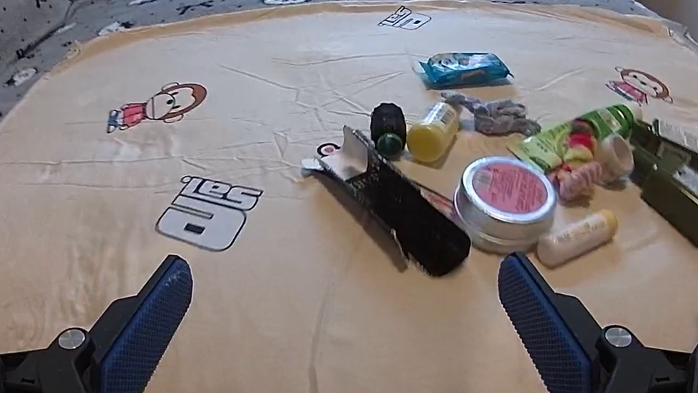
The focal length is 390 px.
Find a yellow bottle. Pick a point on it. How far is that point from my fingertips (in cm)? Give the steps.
Where the fingertips would meet: pixel (348, 251), depth ≈ 13.1 cm
Yellow bottle: pixel (432, 130), depth ≈ 27.7 cm
Forward = object depth - fingertip depth = 27.7 - 13.1 = 14.6 cm
Right of the fingertips ≈ 6.1 cm
Down from the fingertips ≈ -4.9 cm
Distance = √(forward² + right² + down²) = √(14.6² + 6.1² + (-4.9)²) = 16.6 cm
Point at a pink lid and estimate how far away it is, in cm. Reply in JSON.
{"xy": [507, 195], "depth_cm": 22.5}
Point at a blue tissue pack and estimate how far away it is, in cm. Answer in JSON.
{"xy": [463, 68], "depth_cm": 38.0}
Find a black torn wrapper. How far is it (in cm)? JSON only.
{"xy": [397, 204], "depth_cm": 23.3}
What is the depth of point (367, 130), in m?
0.330
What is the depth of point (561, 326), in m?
0.074
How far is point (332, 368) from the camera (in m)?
0.169
